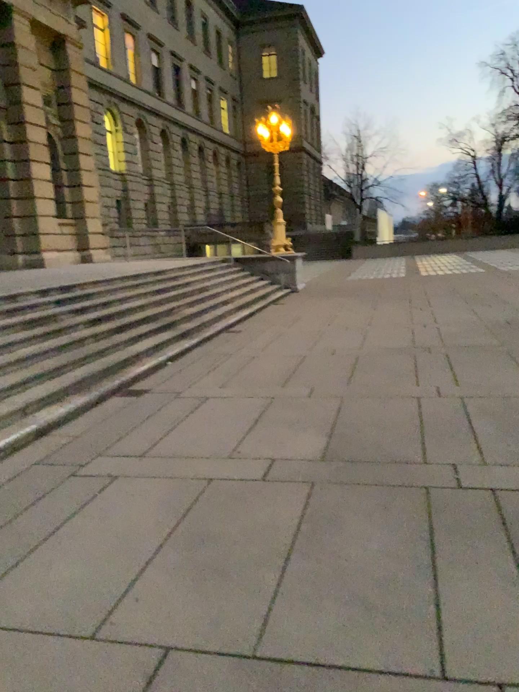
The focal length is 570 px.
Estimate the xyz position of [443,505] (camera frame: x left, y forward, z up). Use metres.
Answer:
(-1.12, 3.49, -1.01)

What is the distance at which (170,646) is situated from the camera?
2428 mm

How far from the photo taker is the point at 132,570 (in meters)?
3.02

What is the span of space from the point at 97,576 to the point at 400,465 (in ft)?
7.20

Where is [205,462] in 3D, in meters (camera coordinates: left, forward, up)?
(0.41, 4.44, -0.96)

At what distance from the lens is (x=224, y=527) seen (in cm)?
341

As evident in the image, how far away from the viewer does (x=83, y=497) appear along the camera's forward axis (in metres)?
3.96

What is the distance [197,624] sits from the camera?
2.55 m

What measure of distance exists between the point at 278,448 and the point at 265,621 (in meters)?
2.13

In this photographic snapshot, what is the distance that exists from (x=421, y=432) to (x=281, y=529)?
6.13ft

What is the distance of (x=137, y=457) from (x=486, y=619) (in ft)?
9.54

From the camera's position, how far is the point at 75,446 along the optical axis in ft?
16.1

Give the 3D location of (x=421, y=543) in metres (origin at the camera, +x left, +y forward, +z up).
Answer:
(-0.88, 3.09, -1.10)

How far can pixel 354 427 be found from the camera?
4992 millimetres

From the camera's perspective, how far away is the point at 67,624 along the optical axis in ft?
8.55

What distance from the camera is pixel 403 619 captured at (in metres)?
2.49
